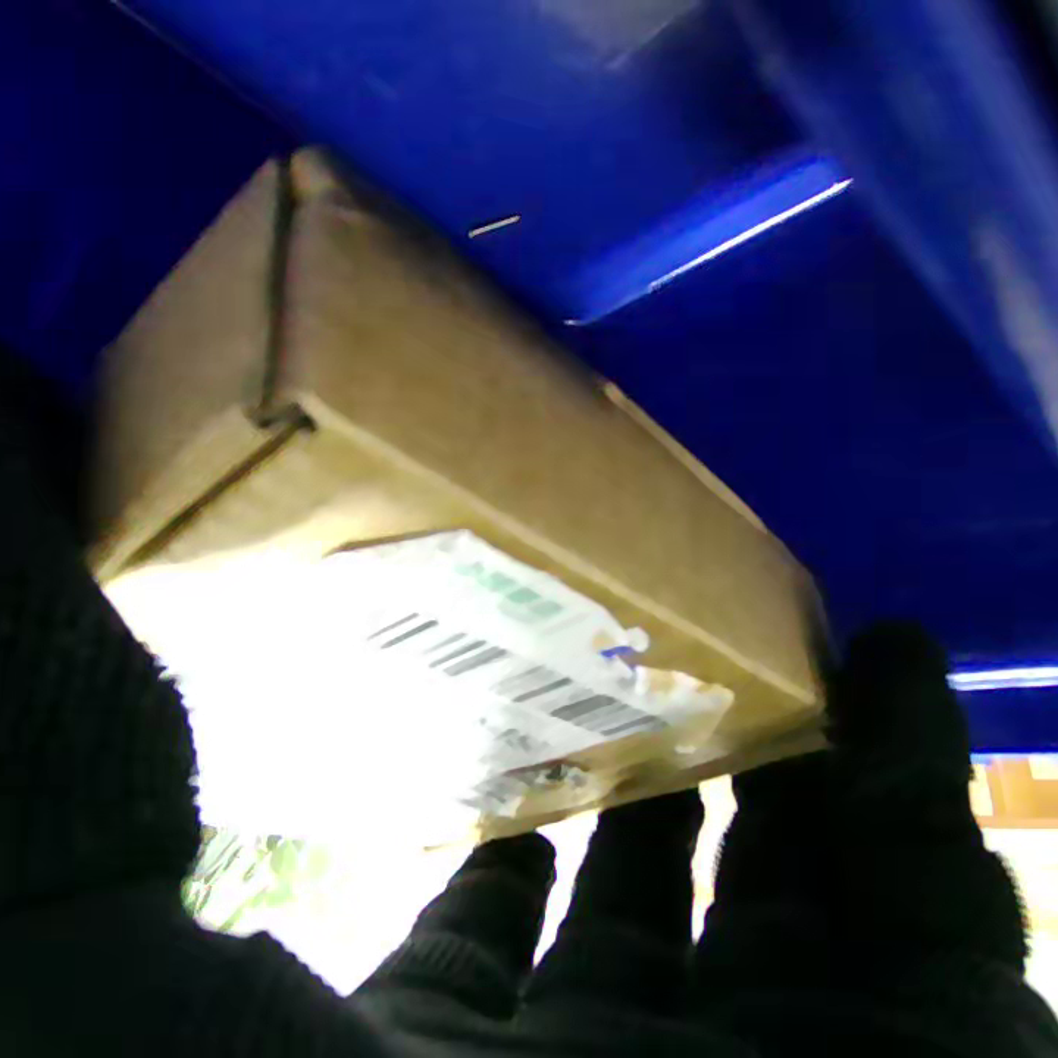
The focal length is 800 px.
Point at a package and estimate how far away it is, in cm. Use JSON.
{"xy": [470, 612], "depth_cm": 8.8}
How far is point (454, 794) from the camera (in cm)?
12.5
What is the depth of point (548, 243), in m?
0.234
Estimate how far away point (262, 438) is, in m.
0.066
